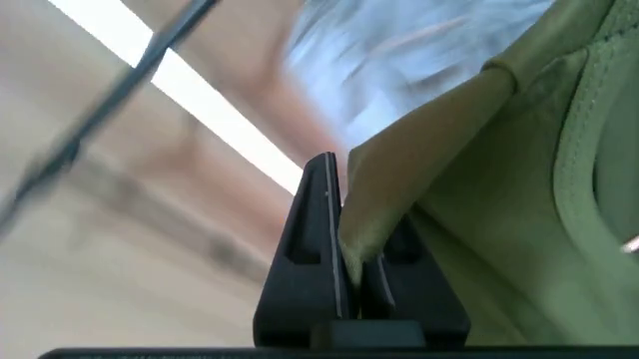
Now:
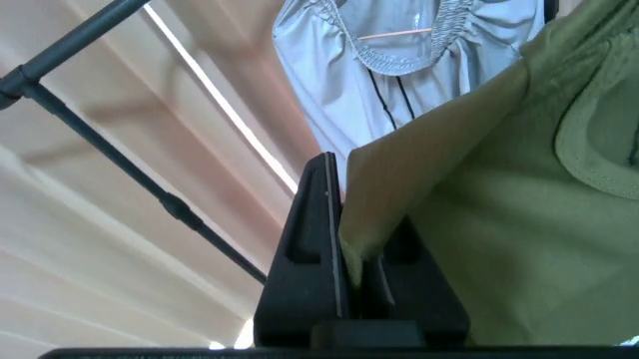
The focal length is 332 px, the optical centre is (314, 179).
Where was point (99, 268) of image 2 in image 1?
[156, 316]
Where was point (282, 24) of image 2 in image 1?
[294, 48]
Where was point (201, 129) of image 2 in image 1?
[231, 164]
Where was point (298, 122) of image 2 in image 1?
[323, 139]
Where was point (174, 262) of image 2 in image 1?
[225, 299]
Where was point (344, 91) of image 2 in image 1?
[368, 101]
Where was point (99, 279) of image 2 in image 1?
[157, 326]
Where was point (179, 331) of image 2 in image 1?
out of view
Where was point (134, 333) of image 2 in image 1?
out of view
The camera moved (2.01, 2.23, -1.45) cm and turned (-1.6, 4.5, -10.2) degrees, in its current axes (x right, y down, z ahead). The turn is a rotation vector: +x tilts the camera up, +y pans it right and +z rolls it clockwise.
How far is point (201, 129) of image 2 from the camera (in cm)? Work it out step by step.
Same point in image 1: (231, 164)
Lens distortion: small
With the camera's turn undone = (231, 164) rotated by (1.6, -4.5, 10.2) degrees = (208, 137)
Disparity in y = 137 − 129 = 8 px, too small to triangulate
Depth ≈ 75.9 cm
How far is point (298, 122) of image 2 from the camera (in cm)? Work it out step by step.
Same point in image 1: (323, 139)
Lens distortion: small
With the camera's turn undone = (323, 139) rotated by (1.6, -4.5, 10.2) degrees = (305, 130)
Disparity in y = 130 − 122 = 8 px, too small to triangulate
Depth ≈ 81.7 cm
